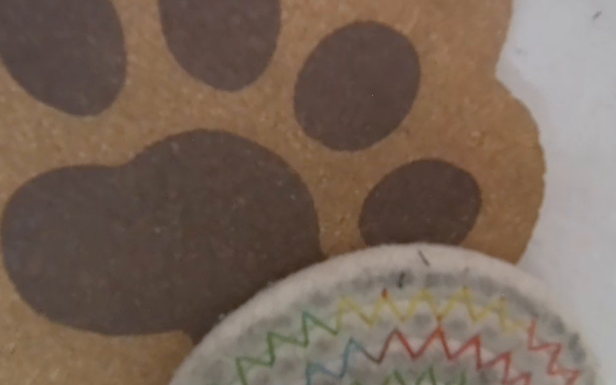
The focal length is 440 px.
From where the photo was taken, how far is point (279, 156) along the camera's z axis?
8.5cm

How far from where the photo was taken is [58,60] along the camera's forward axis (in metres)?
0.08

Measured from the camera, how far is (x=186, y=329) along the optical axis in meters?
0.09

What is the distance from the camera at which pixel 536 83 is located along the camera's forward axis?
0.09m

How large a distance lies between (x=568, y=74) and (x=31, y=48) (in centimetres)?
10.1

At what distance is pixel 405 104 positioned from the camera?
3.35 inches

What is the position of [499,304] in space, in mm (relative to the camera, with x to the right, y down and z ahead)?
(37, 20, 80)

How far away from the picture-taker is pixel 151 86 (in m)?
0.08

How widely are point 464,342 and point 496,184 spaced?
3.1 cm

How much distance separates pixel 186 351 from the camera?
9.0 cm

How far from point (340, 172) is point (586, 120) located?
5.6 centimetres

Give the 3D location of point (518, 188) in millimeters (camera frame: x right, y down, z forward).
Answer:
(44, -1, 89)

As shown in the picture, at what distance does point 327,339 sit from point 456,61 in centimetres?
5.5

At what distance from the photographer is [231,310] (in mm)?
89

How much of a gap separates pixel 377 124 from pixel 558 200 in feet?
0.15

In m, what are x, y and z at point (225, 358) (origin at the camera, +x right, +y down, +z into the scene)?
(-0.014, 0.028, 0.079)

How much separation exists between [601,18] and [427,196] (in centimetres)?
5.1

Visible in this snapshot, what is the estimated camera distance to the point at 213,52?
0.268 feet
